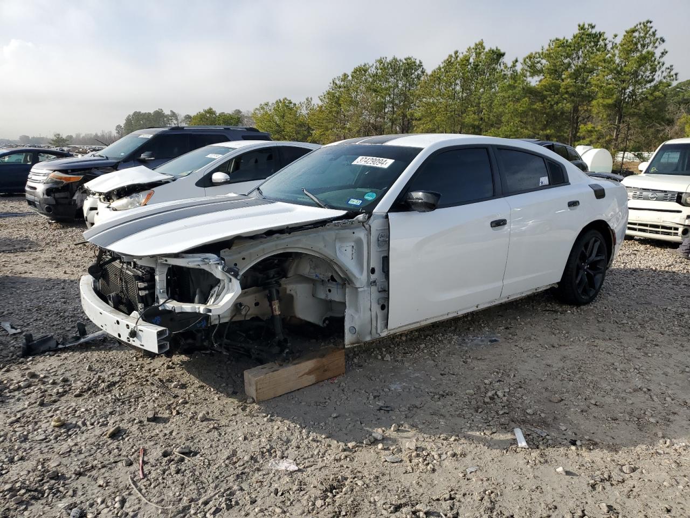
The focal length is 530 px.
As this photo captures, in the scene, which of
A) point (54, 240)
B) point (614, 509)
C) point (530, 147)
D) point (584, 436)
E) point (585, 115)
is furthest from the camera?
point (585, 115)

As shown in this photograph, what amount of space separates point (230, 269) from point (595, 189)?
13.3 feet

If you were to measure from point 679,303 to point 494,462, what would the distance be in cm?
404

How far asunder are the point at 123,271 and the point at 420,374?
228 cm

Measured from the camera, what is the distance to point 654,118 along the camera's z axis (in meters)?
29.3

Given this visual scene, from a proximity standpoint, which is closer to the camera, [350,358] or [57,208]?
[350,358]

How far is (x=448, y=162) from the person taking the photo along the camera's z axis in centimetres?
436

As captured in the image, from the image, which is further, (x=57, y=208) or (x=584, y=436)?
(x=57, y=208)

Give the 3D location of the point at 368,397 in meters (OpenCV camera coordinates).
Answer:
(0.16, 0.96, 3.71)

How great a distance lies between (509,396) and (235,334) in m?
2.00

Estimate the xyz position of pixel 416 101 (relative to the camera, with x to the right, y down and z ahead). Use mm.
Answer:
(5415, -11823, 40219)

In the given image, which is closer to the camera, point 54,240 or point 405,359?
point 405,359

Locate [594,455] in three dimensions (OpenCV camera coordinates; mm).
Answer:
(1437, 1130, 3074)

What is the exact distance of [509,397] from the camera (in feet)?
12.3

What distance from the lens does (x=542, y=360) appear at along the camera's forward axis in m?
4.36

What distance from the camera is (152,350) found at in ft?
10.4

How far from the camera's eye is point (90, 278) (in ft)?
13.6

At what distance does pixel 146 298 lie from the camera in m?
3.46

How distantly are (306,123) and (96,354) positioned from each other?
52.2 meters

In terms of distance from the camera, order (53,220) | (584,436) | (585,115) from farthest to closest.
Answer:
(585,115) > (53,220) > (584,436)

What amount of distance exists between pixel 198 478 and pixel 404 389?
1.59 meters

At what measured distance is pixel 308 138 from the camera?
53.6 metres

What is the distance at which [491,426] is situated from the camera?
3383 mm
